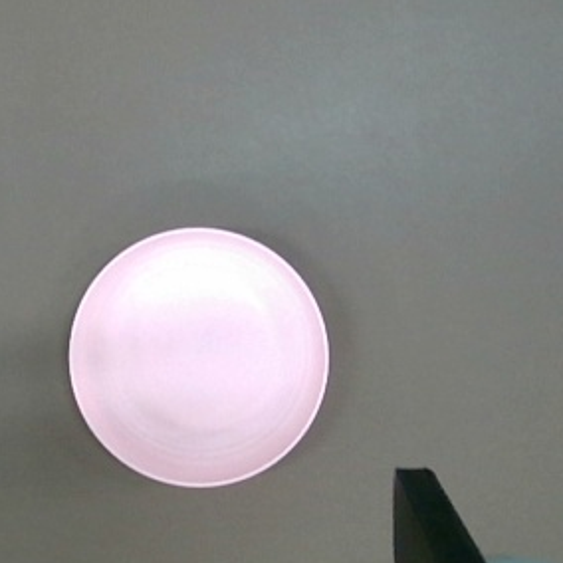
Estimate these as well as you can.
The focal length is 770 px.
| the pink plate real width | 7.8 inches |
